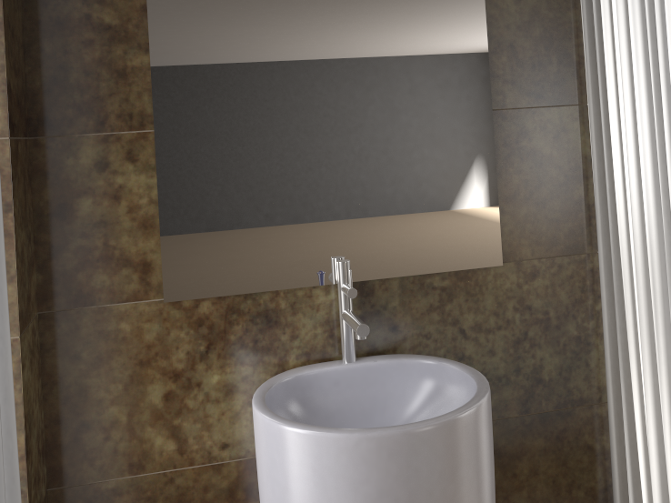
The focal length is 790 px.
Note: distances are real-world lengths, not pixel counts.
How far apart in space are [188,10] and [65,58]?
0.27 meters

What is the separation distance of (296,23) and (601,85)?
0.74 metres

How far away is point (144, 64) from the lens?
5.36 ft

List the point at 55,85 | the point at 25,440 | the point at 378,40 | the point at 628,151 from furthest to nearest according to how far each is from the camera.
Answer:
1. the point at 628,151
2. the point at 378,40
3. the point at 55,85
4. the point at 25,440

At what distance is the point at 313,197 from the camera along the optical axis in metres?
1.74

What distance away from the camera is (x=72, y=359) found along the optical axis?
66.6 inches

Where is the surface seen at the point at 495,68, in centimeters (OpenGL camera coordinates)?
(38, 42, -180)

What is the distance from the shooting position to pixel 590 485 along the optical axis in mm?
1983

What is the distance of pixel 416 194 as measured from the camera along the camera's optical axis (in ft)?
5.87

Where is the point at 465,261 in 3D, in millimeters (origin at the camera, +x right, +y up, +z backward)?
(300, -21, -1834)

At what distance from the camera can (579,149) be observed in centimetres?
187

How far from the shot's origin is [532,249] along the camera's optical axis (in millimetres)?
1874

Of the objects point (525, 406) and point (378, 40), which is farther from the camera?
point (525, 406)

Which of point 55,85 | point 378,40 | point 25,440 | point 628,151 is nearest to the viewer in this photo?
point 25,440

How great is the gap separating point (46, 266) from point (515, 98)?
1.10 meters

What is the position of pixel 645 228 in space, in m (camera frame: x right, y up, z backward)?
(0.75, 0.06, -1.92)

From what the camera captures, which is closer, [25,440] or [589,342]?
[25,440]

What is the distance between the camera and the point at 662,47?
6.03 ft

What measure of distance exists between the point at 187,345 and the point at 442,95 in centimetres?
78

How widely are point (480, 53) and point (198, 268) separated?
0.80 meters

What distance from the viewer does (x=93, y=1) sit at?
159 cm

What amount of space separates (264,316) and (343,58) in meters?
0.59
